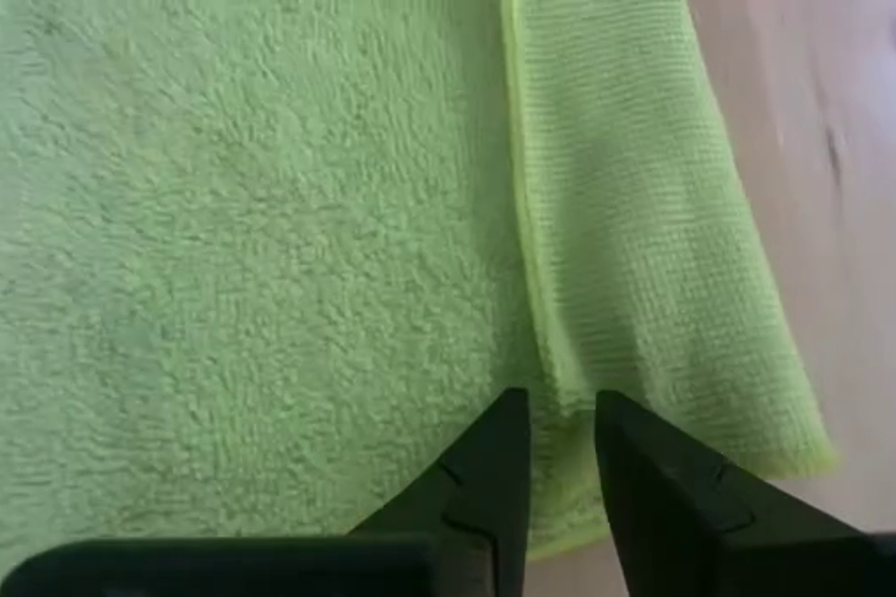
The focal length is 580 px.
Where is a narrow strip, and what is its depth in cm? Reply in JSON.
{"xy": [640, 265], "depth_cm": 11.7}
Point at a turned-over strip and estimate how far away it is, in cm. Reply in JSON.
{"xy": [554, 382], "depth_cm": 11.6}
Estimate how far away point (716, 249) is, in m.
0.117
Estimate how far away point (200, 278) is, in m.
0.119
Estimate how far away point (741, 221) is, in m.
0.118
